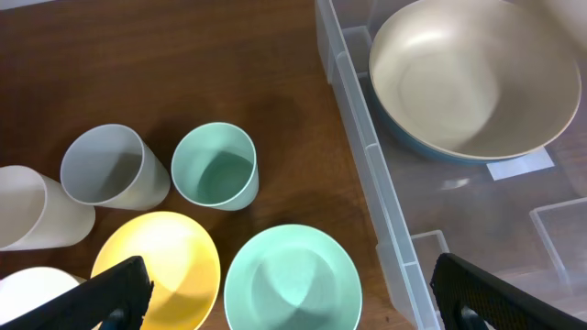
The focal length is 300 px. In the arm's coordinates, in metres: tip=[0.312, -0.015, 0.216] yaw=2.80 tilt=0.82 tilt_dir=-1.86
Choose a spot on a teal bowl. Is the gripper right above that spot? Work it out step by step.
Teal bowl: at (292, 287)
Where the gripper would land: (304, 275)
Gap right in the picture ≈ -0.012 m
Gap up in the picture ≈ -0.011 m
Picture right, in the arm's axes = (cos(yaw), sin(yaw)) = (cos(2.80), sin(2.80)) = (-0.942, 0.335)
Picture up, in the arm's axes = (-sin(yaw), cos(yaw)) = (-0.335, -0.942)
Move = gap right × picture right + gap up × picture up = -0.012 × (-0.942, 0.335) + (-0.011) × (-0.335, -0.942) = (0.015, 0.006) m
Target = tip + move = (0.312, -0.015) + (0.015, 0.006) = (0.327, -0.009) m
Length of the move = √(0.015² + 0.006²) = 0.016 m
Lined up (within 0.02 m)? 0.016 < 0.02, so yes
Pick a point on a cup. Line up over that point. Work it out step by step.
Cup: at (215, 173)
Where the gripper would land: (304, 275)
Gap right in the picture ≈ -0.100 m
Gap up in the picture ≈ 0.109 m
Picture right, in the arm's axes = (cos(yaw), sin(yaw)) = (cos(2.80), sin(2.80)) = (-0.942, 0.335)
Picture up, in the arm's axes = (-sin(yaw), cos(yaw)) = (-0.335, -0.942)
Move = gap right × picture right + gap up × picture up = -0.100 × (-0.942, 0.335) + 0.109 × (-0.335, -0.942) = (0.058, -0.136) m
Target = tip + move = (0.312, -0.015) + (0.058, -0.136) = (0.370, -0.151) m
Length of the move = √(0.058² + (-0.136)²) = 0.148 m
Lined up before the move (within 0.02 m)? 0.148 ≥ 0.02, so no
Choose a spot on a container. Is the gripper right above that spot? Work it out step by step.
Container: at (428, 196)
Where the gripper would land: (304, 275)
Gap right in the picture ≈ 0.138 m
Gap up in the picture ≈ 0.083 m
Picture right, in the arm's axes = (cos(yaw), sin(yaw)) = (cos(2.80), sin(2.80)) = (-0.942, 0.335)
Picture up, in the arm's axes = (-sin(yaw), cos(yaw)) = (-0.335, -0.942)
Move = gap right × picture right + gap up × picture up = 0.138 × (-0.942, 0.335) + 0.083 × (-0.335, -0.942) = (-0.158, -0.032) m
Target = tip + move = (0.312, -0.015) + (-0.158, -0.032) = (0.154, -0.047) m
Length of the move = √((-0.158)² + (-0.032)²) = 0.161 m
Lined up (within 0.02 m)? 0.161 ≥ 0.02, so no
